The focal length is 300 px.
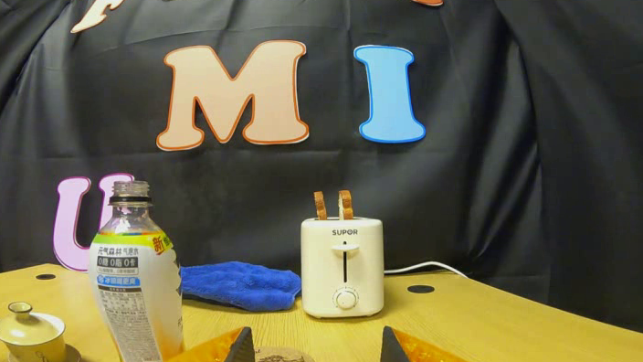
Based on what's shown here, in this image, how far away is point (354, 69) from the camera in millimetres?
839

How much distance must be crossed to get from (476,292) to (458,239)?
252 mm

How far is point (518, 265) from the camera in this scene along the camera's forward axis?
2.453 feet

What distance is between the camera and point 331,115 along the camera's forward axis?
824 mm

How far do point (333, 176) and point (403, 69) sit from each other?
0.446m

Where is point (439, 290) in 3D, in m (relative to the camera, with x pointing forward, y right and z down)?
(0.615, 0.284, 0.290)

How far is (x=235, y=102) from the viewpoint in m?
0.814

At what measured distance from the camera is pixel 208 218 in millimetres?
785

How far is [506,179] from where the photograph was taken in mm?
777

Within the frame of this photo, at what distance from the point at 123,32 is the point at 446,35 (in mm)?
1158

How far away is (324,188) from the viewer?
81.0 cm

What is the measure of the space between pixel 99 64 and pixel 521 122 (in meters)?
1.440

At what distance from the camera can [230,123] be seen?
80.9 cm

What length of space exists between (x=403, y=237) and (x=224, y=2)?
1089 millimetres

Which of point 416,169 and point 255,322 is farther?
point 416,169

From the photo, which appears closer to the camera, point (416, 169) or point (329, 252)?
point (329, 252)

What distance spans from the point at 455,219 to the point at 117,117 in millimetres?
1102

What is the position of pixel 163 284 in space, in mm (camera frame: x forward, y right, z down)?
(188, -121, 87)

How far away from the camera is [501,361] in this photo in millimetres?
257

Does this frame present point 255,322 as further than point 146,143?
No

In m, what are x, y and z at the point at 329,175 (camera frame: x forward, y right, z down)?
(0.813, 0.022, -0.016)
